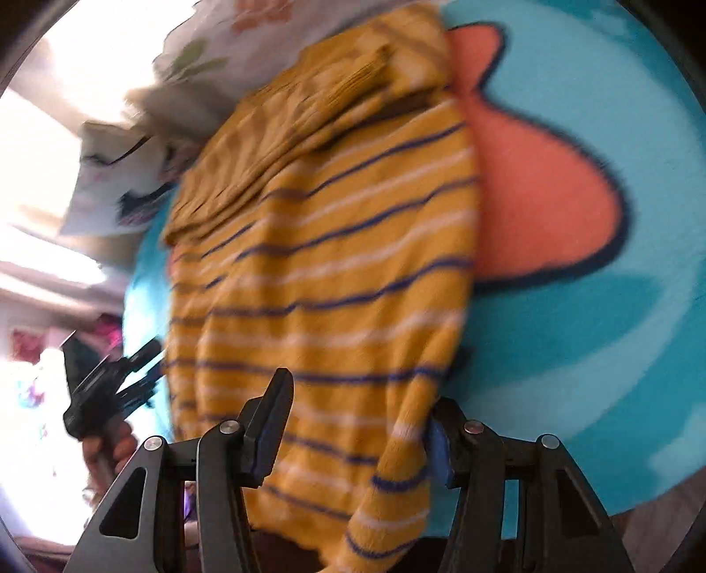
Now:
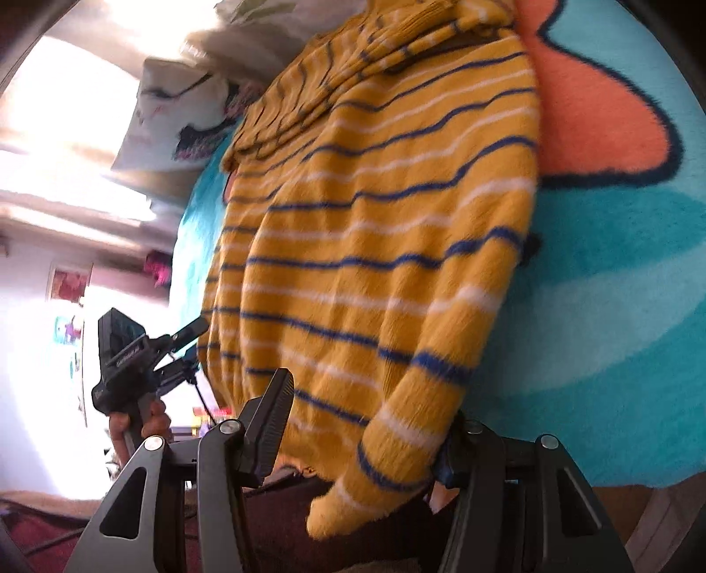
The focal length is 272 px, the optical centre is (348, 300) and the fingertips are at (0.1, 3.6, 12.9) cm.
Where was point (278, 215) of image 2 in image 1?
[220, 320]
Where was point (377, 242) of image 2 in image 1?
[317, 354]
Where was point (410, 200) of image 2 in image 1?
[346, 312]
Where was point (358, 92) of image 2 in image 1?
[286, 179]
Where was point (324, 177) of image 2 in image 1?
[258, 282]
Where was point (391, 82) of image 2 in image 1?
[320, 160]
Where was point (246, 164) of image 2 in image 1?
[186, 244]
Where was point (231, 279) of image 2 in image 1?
[185, 373]
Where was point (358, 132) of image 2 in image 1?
[289, 226]
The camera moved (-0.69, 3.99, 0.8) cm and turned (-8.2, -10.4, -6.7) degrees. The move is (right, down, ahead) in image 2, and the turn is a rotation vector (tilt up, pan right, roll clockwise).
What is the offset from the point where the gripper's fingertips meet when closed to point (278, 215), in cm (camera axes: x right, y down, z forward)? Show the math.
In image 1: (220, 320)
Lens distortion: too large to triangulate
Estimated depth ≈ 17.6 cm
Right of the camera ≈ -4.8 cm
Down from the camera ≈ -5.8 cm
Offset = (right, down, depth) - fingertips = (-4.8, -5.8, 17.6) - (0.1, 3.6, 12.9) = (-4.9, -9.4, 4.7) cm
Between the fingers? no
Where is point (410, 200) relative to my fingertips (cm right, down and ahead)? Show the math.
In image 1: (346, 312)
Lens distortion: too large to triangulate
Estimated depth ≈ 13.1 cm
Right of the camera ≈ 3.2 cm
Down from the camera ≈ -5.2 cm
Offset = (right, down, depth) - fingertips = (3.2, -5.2, 13.1) - (0.1, 3.6, 12.9) = (3.1, -8.8, 0.2) cm
Between the fingers? no
